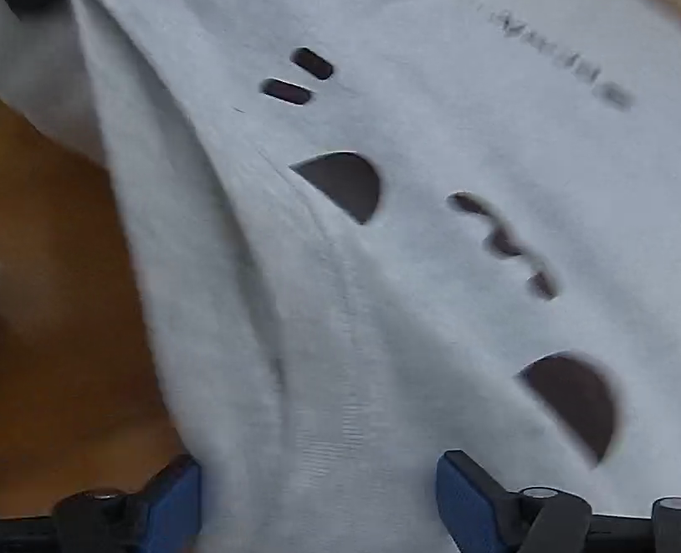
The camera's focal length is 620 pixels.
Estimate the distance from the camera to the spot at (459, 480). (Unit: meters) Answer in JSON.

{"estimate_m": 0.112}

Estimate the distance from the camera to the spot at (601, 83). (Unit: meters) Answer in JSON.

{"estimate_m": 0.380}

Estimate the distance from the camera to the spot at (349, 19). (Unit: meters) Answer in JSON.

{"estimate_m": 0.378}

Estimate the distance from the camera to the spot at (525, 148). (Unit: meters) Answer in JSON.

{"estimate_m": 0.311}

Estimate the distance from the camera to the spot at (457, 161). (Unit: meters) Answer in JSON.

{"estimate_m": 0.293}

Estimate the distance from the camera to the spot at (75, 207). (Unit: meters) Answer in JSON.

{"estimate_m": 0.250}

